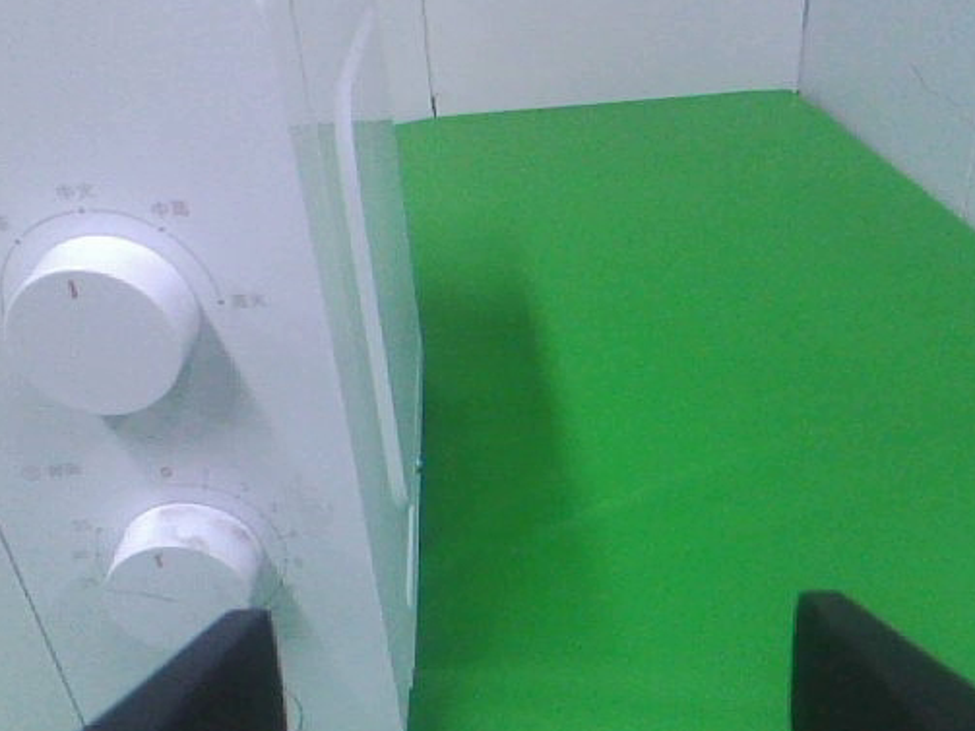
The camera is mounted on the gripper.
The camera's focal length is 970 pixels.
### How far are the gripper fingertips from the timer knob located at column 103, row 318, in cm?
13.3 cm

